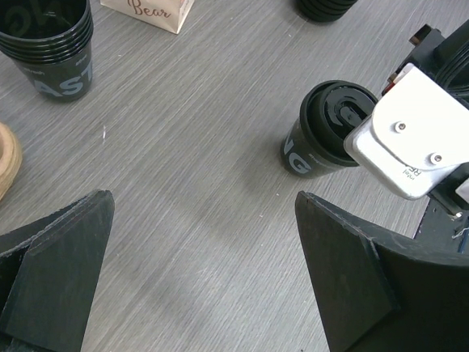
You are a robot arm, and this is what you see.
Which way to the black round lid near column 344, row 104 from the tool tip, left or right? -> Right
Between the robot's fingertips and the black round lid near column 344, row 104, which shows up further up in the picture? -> The black round lid near column 344, row 104
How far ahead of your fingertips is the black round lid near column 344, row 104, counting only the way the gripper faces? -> Roughly 15.5 cm
